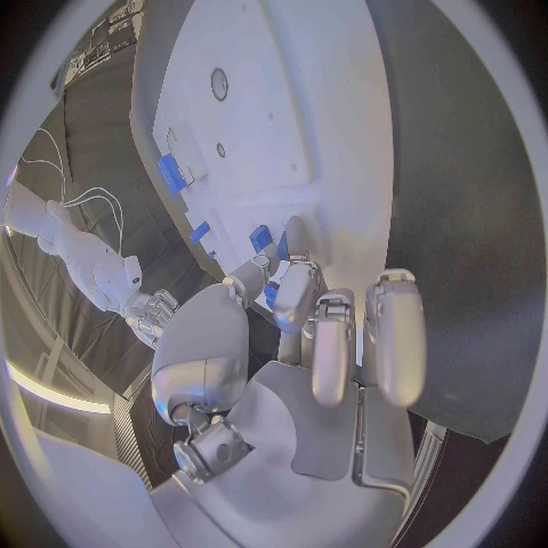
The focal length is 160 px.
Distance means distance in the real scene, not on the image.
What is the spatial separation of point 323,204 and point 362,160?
3.9cm

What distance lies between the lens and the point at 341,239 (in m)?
0.112

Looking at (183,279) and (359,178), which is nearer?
(359,178)

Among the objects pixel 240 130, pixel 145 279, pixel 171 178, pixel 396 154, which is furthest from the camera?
pixel 145 279

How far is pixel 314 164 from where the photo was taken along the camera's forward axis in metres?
0.092

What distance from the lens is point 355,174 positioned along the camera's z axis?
0.080m

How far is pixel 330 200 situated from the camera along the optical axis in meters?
0.101

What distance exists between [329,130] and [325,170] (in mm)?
21

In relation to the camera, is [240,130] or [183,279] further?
[183,279]

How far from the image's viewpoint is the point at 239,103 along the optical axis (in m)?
0.088

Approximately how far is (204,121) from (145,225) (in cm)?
108.0

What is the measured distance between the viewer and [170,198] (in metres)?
0.416

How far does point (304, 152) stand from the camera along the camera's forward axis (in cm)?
8.6

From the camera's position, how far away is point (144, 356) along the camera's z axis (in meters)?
0.838

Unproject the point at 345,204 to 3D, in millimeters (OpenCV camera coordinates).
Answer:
(46, -38, 95)

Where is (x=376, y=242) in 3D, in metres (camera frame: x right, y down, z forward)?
(0.069, -0.019, 0.095)

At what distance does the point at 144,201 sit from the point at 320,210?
119.9 centimetres

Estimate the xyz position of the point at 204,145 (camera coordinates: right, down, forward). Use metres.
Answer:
(-0.082, -0.118, 0.142)

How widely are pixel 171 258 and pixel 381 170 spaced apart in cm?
121.6

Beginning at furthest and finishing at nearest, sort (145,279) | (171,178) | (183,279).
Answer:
1. (183,279)
2. (145,279)
3. (171,178)

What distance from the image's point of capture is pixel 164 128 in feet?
0.581

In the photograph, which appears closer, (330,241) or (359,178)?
(359,178)

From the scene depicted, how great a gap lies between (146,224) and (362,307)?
4.002ft
